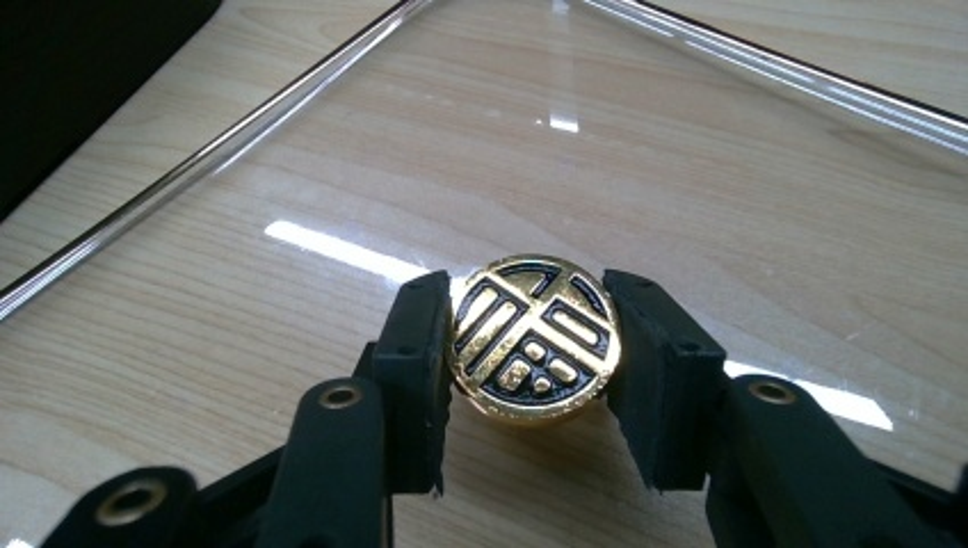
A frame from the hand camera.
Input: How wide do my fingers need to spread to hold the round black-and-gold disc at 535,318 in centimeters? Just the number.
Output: 2.7
